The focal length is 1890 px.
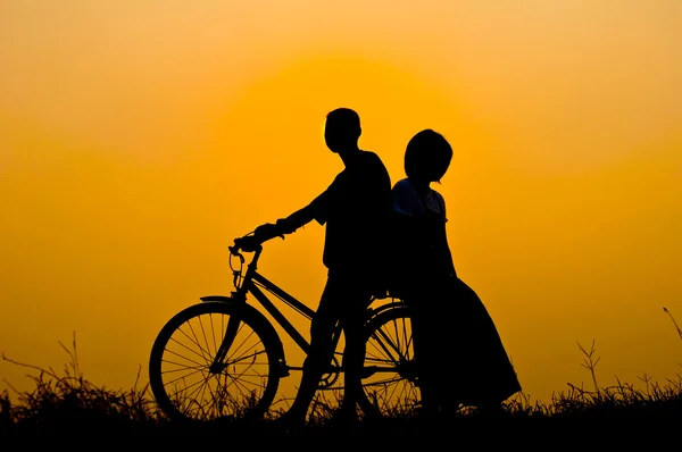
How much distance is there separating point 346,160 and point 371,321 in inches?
64.6

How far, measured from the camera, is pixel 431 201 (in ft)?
45.8

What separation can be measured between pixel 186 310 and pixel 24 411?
348 centimetres

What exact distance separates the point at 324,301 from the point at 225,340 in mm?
891

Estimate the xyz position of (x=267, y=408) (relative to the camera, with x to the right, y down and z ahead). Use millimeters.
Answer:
(-526, 1308, 13531)

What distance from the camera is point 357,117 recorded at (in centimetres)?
1368

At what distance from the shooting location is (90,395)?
433 inches

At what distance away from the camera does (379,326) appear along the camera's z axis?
14766 mm

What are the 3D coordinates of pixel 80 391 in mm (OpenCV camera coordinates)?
(-1523, 966, 11023)

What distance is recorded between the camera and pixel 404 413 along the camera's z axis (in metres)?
13.6

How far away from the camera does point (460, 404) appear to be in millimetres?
14453

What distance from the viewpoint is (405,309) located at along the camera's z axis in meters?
14.8

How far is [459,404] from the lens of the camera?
14469mm

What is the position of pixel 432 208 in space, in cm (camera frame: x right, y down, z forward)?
(67, -13, 1391)

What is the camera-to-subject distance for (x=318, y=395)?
13.8 m
